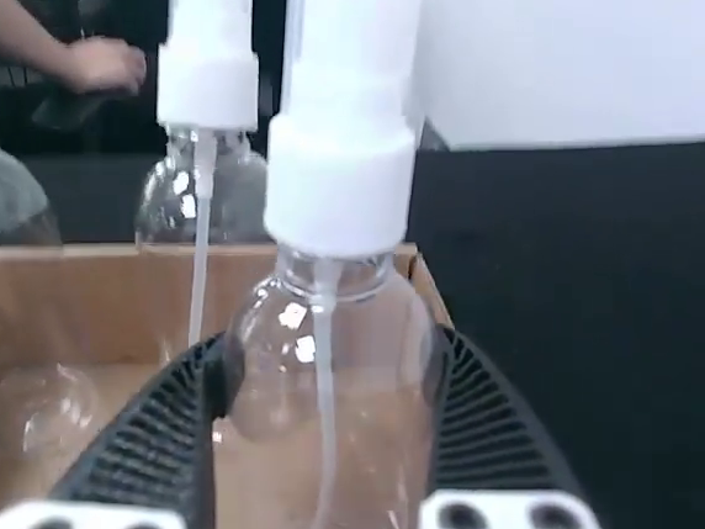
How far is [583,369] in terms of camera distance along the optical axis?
8.76 inches

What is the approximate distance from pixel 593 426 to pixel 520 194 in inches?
5.94

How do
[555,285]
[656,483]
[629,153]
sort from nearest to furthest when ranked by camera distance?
[656,483] < [555,285] < [629,153]

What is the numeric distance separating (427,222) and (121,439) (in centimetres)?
22.4

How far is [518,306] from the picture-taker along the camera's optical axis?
24.8cm

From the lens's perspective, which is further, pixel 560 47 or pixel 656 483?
pixel 560 47

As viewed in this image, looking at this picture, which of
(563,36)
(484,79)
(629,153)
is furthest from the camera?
(484,79)

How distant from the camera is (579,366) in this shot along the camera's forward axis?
0.22m

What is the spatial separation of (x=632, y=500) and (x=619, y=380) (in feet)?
0.16

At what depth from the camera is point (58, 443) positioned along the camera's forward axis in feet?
0.60

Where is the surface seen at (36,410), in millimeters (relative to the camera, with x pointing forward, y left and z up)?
(188, 107, -49)

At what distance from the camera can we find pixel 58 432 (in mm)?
184

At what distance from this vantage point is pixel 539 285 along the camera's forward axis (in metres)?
0.26

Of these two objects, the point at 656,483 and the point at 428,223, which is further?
the point at 428,223

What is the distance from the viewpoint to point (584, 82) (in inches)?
29.34

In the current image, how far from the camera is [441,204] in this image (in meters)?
0.31

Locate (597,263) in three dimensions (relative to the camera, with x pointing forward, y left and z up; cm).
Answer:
(27.4, -11.7, 0.1)

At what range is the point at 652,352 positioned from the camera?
23.1cm

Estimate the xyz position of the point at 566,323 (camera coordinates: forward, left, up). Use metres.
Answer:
(0.241, -0.090, -0.025)

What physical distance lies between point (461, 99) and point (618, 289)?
2.988 ft

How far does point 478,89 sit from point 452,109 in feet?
0.38

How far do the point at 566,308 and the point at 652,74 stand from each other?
509mm
